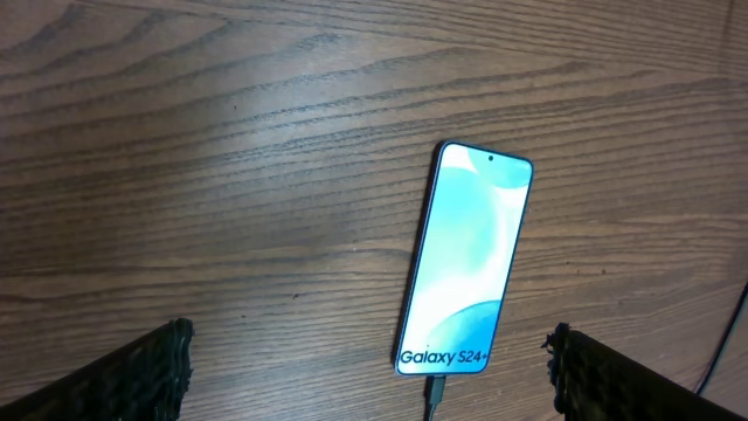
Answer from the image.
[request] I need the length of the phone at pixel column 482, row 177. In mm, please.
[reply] 156
